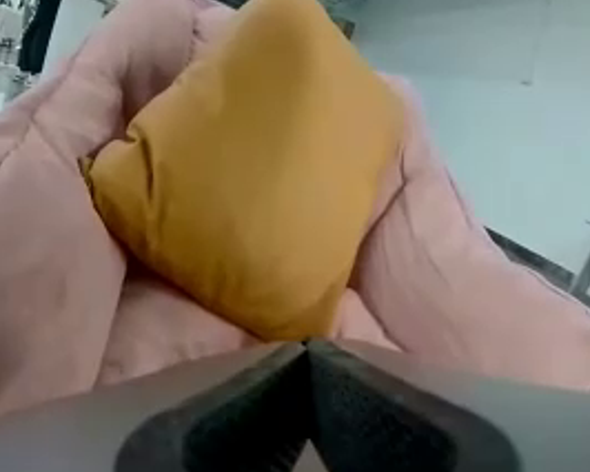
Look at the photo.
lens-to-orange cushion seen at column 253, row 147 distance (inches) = 13.9
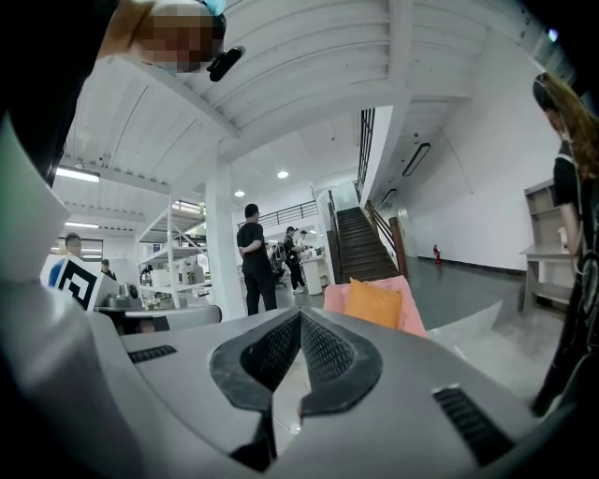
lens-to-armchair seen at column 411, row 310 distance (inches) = 27.4
